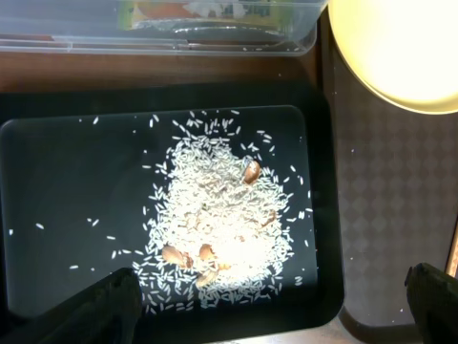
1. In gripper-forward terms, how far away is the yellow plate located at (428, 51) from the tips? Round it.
24 cm
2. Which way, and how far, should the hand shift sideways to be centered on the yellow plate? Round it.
Right by 15 cm
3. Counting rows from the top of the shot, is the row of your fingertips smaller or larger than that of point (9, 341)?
Smaller
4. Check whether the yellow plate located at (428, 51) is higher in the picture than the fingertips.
Yes
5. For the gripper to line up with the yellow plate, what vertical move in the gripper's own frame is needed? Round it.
Up by 5 cm
